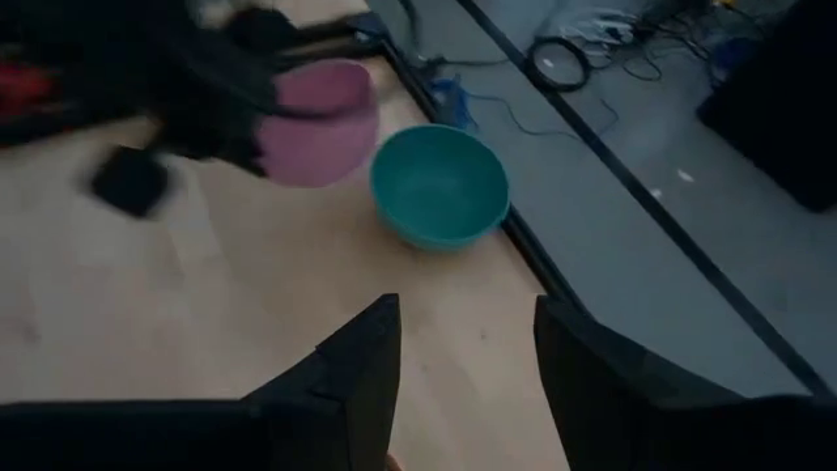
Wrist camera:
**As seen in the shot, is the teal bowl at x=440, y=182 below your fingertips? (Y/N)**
N

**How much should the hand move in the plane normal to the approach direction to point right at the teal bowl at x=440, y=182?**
13 mm to the right, then 67 mm down

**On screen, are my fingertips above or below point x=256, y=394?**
above

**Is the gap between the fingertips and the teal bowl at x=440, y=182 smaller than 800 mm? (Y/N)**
Y

